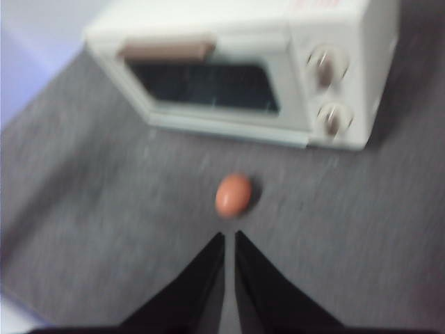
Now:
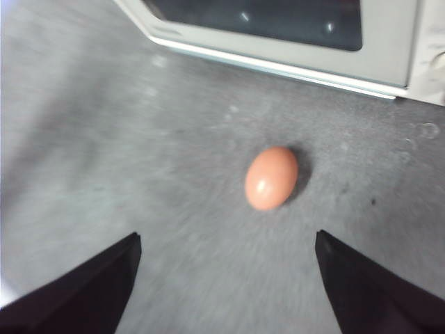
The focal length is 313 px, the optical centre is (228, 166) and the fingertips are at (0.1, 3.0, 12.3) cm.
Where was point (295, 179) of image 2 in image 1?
[249, 196]
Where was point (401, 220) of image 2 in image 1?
[318, 215]
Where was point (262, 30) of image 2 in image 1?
[225, 107]
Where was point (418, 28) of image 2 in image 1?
[304, 96]
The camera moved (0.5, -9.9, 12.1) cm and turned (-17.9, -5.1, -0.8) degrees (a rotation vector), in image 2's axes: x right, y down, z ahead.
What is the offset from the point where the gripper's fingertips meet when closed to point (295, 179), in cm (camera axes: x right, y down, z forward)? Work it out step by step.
Match in image 1: (249, 196)
Lens distortion: small
With the camera's turn undone = (249, 196) rotated by (17.9, 5.1, 0.8) degrees = (278, 97)
Disparity in y = 97 − 179 = -82 px
Pixels from centre = 97 − 166 = -69 px
Depth = (focal length × move down − pixels from centre × move ahead) ÷ disparity = (313 × (-9.9) − (-69) × 12.1) ÷ (-82) = (-3098.7 − (-834.9)) ÷ (-82) = -2263.8 ÷ (-82) = 27.6 cm
Right of the camera = (x − centre x) × depth ÷ focal length = (295 − 228) × 27.6 ÷ 313 = 5.9 cm
Down from the camera = (y − centre y) × depth ÷ focal length = (179 − 166) × 27.6 ÷ 313 = 1.1 cm
From the fingertips = (right, down, depth) − fingertips = (5.9, 1.1, 27.6) − (0.1, 3.0, 12.3) = (5.8, -1.9, 15.3) cm
If I closed now, would that point be between the fingertips? no
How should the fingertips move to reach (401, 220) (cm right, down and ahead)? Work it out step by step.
Match in image 1: (318, 215)
Lens distortion: small
With the camera's turn undone = (318, 215) rotated by (17.9, 5.1, 0.8) degrees = (349, 118)
Disparity in y = 118 − 220 = -102 px
Pixels from centre = 118 − 166 = -48 px
Depth = (focal length × move down − pixels from centre × move ahead) ÷ disparity = (313 × (-9.9) − (-48) × 12.1) ÷ (-102) = (-3098.7 − (-580.8)) ÷ (-102) = -2517.9 ÷ (-102) = 24.7 cm
Right of the camera = (x − centre x) × depth ÷ focal length = (401 − 228) × 24.7 ÷ 313 = 13.7 cm
Down from the camera = (y − centre y) × depth ÷ focal length = (220 − 166) × 24.7 ÷ 313 = 4.3 cm
From the fingertips = (right, down, depth) − fingertips = (13.7, 4.3, 24.7) − (0.1, 3.0, 12.3) = (13.6, 1.3, 12.4) cm
If I closed now, would that point be between the fingertips? no
